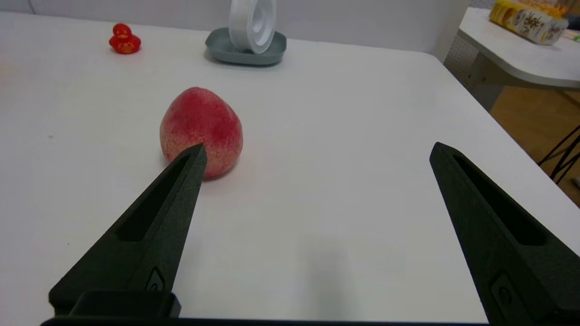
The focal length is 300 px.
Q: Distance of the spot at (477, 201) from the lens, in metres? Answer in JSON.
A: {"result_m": 0.086}
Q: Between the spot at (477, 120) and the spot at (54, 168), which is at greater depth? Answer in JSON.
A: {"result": "spot at (477, 120)"}
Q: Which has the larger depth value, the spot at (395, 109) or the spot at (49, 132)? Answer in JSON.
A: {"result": "spot at (395, 109)"}
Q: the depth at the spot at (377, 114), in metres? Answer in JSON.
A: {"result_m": 0.398}
